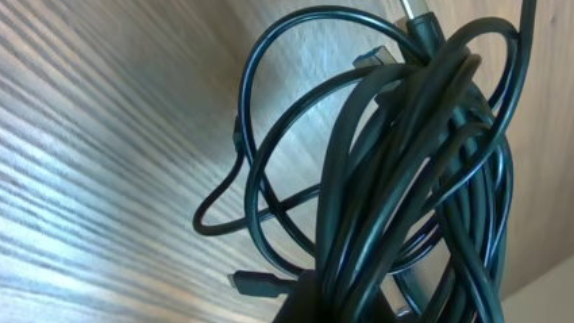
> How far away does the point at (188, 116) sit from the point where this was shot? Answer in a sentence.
The point at (188, 116) has a depth from the camera of 0.231 metres.
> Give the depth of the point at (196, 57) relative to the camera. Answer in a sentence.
The point at (196, 57) lies at roughly 0.208 metres from the camera.
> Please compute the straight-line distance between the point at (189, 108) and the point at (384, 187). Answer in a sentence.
Taking depth into account, the point at (189, 108) and the point at (384, 187) are 0.157 metres apart.
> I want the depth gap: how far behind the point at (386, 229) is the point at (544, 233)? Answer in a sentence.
Subtracting the depth of the point at (386, 229) from that of the point at (544, 233) gives 0.537 metres.
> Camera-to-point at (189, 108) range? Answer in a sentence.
The point at (189, 108) is at a depth of 0.228 metres.
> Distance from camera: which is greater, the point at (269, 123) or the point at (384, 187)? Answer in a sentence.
As for the point at (269, 123) and the point at (384, 187), the farther away is the point at (269, 123).
